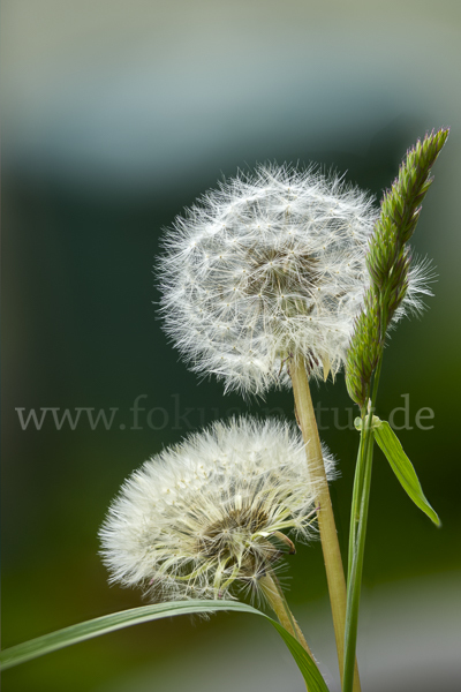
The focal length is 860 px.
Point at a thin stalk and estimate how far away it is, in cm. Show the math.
Pixel: (355, 506)
Edge pixels: (348, 584), (362, 435)
Apparent size = √((362 − 348)² + (584 − 435)²) = 150 px
Physical size ≈ 2.6 cm
Distance from the camera = focal length × physical size / apparent size = 860 × 2.6 / 150 = 14.9 cm
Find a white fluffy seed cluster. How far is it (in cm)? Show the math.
Pixel: (212, 512)
Edge pixels: (111, 570), (325, 450)
Apparent size = √((325 − 111)² + (570 − 450)²) = 245 px
Physical size ≈ 4.6 cm
Distance from the camera = focal length × physical size / apparent size = 860 × 4.6 / 245 = 16.1 cm
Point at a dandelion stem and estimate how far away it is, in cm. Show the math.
Pixel: (281, 608)
Edge pixels: (264, 576), (312, 660)
Apparent size = √((312 − 264)² + (660 − 576)²) = 97 px
Physical size ≈ 1.8 cm
Distance from the camera = focal length × physical size / apparent size = 860 × 1.8 / 97 = 16.0 cm
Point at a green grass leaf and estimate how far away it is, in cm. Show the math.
Pixel: (403, 468)
Edge pixels: (379, 426), (436, 525)
Apparent size = √((436 − 379)² + (525 − 426)²) = 114 px
Physical size ≈ 2.0 cm
Distance from the camera = focal length × physical size / apparent size = 860 × 2.0 / 114 = 15.1 cm
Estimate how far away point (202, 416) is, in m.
0.18
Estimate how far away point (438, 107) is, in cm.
18.4
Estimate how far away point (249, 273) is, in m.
0.17
